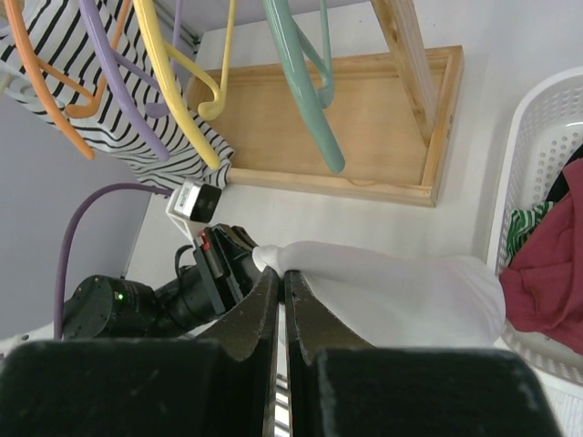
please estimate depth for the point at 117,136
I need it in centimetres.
Approx. 48.4 cm

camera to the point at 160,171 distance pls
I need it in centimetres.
Approx. 64.7 cm

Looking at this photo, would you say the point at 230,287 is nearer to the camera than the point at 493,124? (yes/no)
Yes

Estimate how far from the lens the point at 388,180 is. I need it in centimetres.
Approx. 56.7 cm

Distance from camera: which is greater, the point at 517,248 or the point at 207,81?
The point at 517,248

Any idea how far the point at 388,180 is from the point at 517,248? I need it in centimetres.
Approx. 20.8 cm

